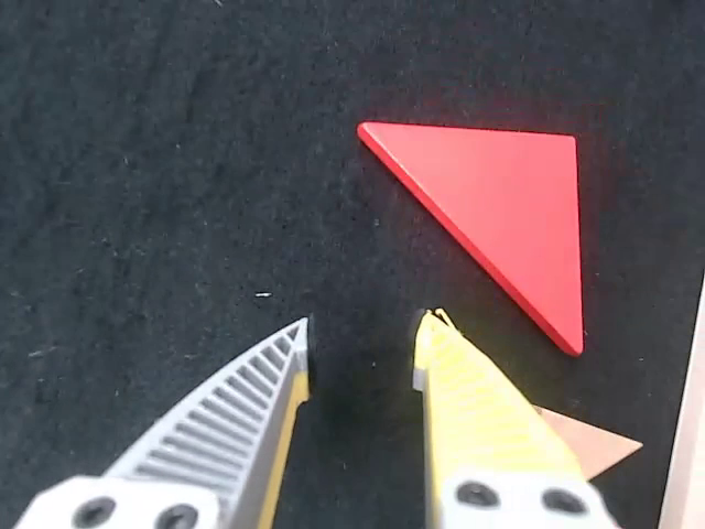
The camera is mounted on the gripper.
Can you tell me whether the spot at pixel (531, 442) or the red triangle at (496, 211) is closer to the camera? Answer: The spot at pixel (531, 442).
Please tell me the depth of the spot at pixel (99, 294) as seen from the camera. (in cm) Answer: ~14.3 centimeters.
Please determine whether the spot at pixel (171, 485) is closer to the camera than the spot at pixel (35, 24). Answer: Yes.
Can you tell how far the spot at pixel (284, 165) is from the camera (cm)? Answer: ~15.3 centimeters.
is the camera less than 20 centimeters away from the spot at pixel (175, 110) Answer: Yes.
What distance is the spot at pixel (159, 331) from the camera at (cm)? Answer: ~14.4 centimeters.
